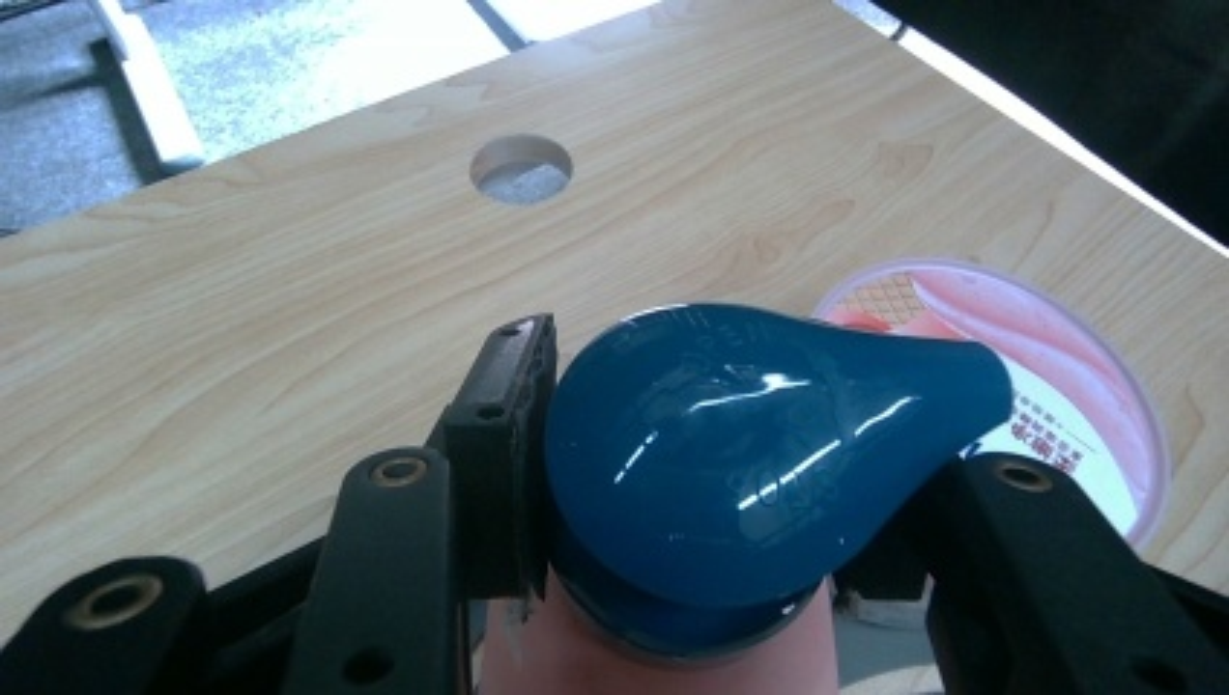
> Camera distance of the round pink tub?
About 17.1 cm.
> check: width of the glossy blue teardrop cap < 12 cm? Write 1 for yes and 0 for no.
1
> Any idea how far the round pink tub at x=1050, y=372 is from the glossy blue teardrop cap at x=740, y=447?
About 14.5 cm.
